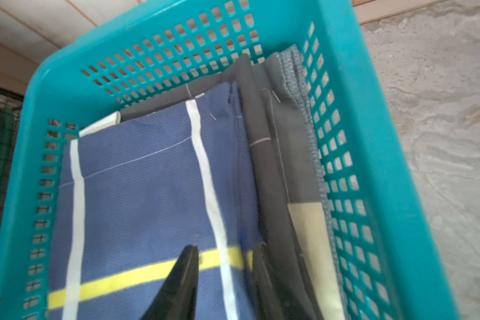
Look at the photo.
Ignoring sideways offset, the grey cloth at (275,124) is ahead of the fingertips along the tool axis by three inches.
To point right at the basket at (256,5), I need to shift one inch right and four inches up.
With respect to the gripper tips, the lateral displacement of the grey cloth at (275,124) is one inch right.
Only counting the approach direction, the basket at (256,5) is forward of the fingertip plane by four inches.
